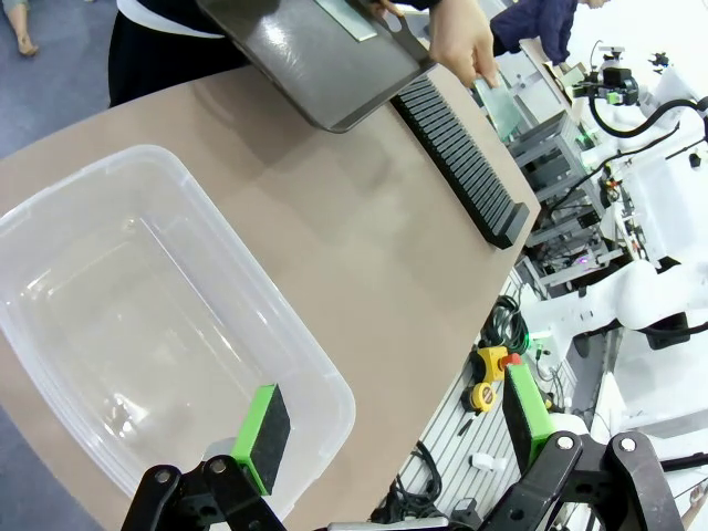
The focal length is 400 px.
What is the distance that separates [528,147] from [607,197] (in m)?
0.673

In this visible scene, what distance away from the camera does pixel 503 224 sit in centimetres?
84.9

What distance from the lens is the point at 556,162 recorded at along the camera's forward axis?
247.7 centimetres

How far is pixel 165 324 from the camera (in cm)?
38.1

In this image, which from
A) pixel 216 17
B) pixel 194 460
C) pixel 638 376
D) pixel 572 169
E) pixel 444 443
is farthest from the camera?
pixel 638 376

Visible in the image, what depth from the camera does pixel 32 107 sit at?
1.072 m

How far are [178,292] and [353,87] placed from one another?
379 mm

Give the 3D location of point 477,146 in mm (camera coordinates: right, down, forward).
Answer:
(308, -312, 938)

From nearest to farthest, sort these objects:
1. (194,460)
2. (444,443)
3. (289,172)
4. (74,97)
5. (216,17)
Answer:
(194,460)
(216,17)
(289,172)
(444,443)
(74,97)

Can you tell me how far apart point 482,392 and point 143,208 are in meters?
0.740

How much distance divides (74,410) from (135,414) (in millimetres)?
62

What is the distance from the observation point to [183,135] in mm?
459

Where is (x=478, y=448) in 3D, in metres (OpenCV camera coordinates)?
(0.276, 0.392, 0.802)

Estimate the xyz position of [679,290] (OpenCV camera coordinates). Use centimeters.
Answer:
(74.2, 4.3, 70.0)

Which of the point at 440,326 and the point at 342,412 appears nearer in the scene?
the point at 342,412

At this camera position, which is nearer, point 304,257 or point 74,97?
point 304,257

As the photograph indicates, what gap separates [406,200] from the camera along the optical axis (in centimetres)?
69.2

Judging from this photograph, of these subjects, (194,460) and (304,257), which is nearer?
(194,460)

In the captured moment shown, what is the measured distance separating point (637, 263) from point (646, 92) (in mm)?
420

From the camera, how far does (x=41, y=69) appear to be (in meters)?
1.115

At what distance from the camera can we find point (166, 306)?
38.7cm

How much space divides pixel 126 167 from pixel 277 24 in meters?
0.342

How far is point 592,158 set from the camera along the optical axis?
224.4cm
